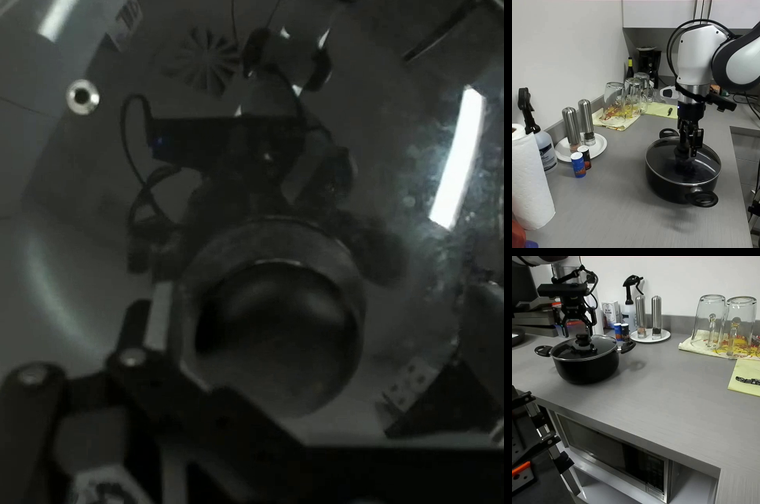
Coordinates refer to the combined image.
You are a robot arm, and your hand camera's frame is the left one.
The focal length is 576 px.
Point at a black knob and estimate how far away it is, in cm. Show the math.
Location: (275, 334)
Endpoints: (204, 298), (352, 370)
Span in pixels = √((352 - 204)² + (370 - 298)²) = 165 px
True span ≈ 4.2 cm
Distance = focal length × true span / span in pixels = 576 × 4.2 / 165 = 14.7 cm
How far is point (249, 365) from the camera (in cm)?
14.8
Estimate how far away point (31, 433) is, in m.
0.095
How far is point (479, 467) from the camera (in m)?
0.093
